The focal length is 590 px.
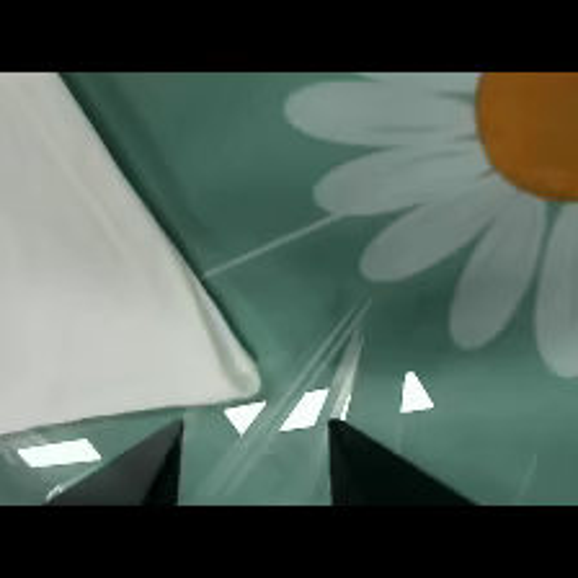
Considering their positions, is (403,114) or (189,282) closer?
(403,114)

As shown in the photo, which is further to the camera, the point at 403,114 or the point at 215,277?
the point at 215,277

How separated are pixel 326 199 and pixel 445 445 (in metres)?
0.09

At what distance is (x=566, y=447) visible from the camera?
0.543 ft

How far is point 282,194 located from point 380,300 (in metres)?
0.04

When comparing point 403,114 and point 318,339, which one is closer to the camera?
point 403,114

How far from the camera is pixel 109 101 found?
17.3 cm

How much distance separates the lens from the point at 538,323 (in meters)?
0.15

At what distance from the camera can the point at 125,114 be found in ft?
0.57

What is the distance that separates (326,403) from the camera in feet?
0.67

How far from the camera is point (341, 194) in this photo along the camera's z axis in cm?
15.4

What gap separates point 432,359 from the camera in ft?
0.56

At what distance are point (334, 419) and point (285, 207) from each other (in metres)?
0.08

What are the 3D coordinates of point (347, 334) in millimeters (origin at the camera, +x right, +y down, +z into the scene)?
(29, 4, 181)

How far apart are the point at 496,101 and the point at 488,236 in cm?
3.1

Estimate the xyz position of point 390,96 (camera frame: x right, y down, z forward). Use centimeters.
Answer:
(3.1, -5.1, 13.3)

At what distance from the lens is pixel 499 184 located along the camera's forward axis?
0.436 ft

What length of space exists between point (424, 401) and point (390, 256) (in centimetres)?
5.1

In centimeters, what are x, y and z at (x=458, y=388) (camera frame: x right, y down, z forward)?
(6.0, 2.0, 17.2)

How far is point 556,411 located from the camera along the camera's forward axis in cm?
16.0
